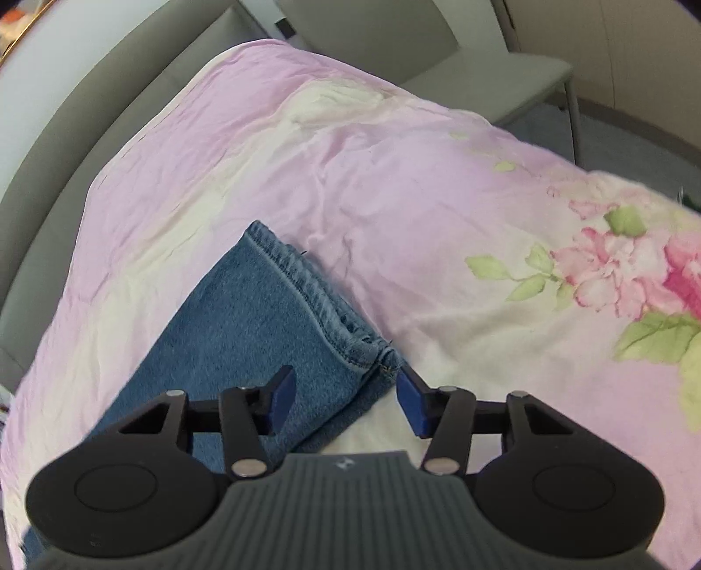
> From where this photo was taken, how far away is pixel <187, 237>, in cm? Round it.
44
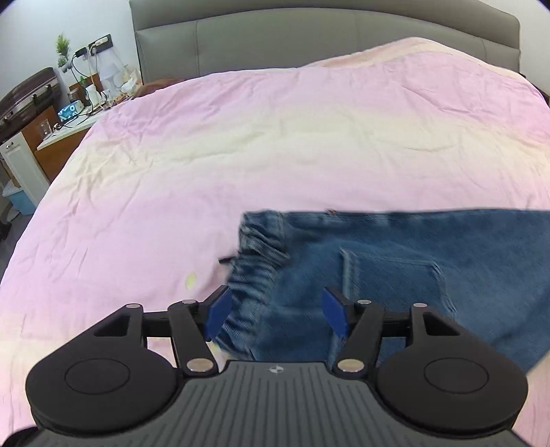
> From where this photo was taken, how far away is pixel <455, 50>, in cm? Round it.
58
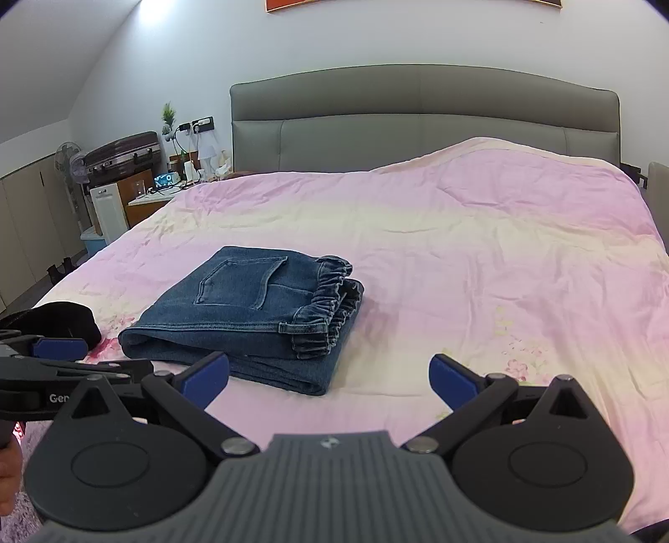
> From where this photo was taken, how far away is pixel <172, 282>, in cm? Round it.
57
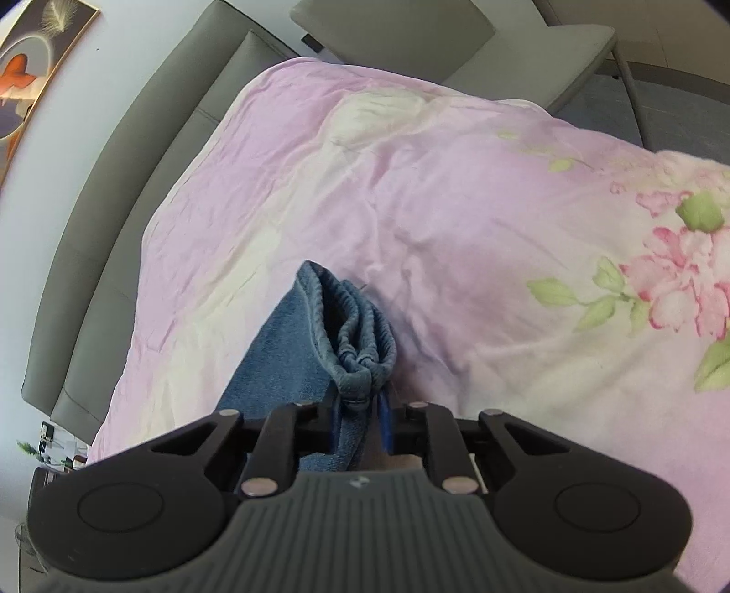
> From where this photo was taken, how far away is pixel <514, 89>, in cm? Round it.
56
